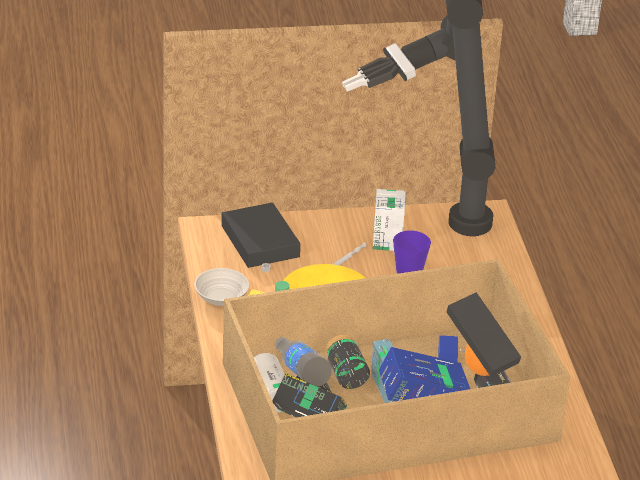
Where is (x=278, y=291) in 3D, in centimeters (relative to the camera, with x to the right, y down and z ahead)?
(-8.5, 10.6, 422.7)

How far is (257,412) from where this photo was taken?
4.040 metres

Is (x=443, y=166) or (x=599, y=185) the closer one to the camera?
(x=443, y=166)

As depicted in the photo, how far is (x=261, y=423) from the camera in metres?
4.019

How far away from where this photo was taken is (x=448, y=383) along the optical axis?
405.7cm

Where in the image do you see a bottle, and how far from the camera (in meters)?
(304, 361), 4.024 meters

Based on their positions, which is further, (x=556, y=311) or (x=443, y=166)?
(x=556, y=311)

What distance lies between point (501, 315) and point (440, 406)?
0.430 metres

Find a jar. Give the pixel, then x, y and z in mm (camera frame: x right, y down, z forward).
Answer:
[347,362], at (56, 251, 4209)

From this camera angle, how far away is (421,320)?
437.8cm

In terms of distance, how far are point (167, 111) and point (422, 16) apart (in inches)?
89.72

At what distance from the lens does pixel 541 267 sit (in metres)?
5.799

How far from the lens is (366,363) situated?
422.9 cm

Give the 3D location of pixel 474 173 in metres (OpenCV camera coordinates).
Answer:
(0.347, -0.149, 4.616)

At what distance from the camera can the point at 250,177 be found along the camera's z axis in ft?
16.286

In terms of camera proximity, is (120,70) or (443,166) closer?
(443,166)

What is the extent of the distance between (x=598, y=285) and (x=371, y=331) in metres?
1.541

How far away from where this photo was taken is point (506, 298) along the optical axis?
169.81 inches

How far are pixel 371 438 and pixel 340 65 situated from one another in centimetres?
115.2
